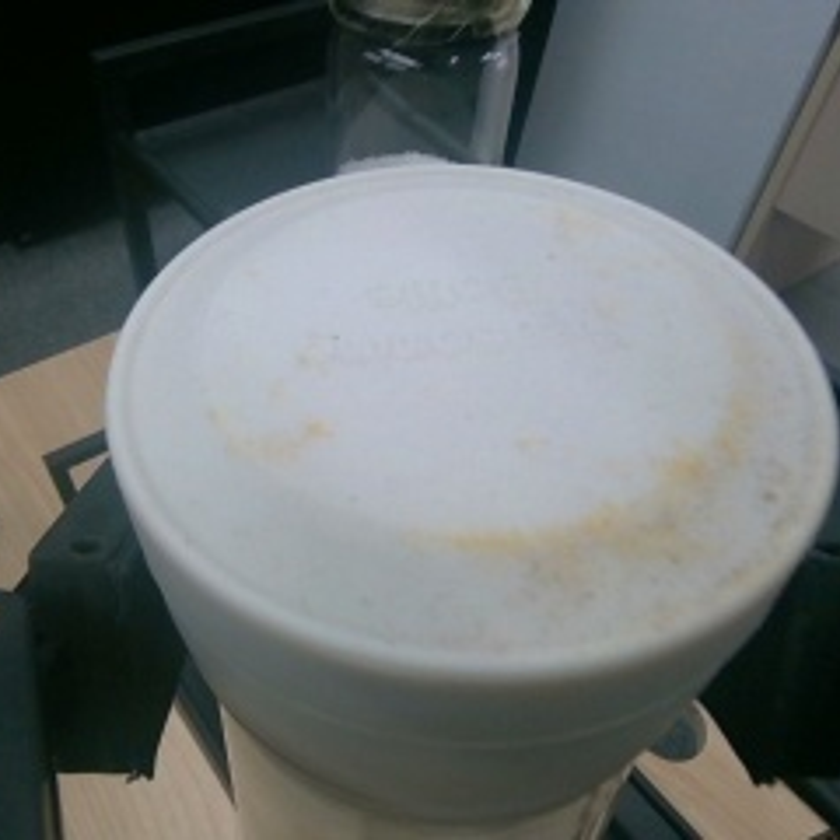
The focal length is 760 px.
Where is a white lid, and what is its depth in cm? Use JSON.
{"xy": [474, 421], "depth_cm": 6.3}
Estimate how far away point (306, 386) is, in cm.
6.5
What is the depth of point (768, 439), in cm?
6.2
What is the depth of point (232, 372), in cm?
6.6
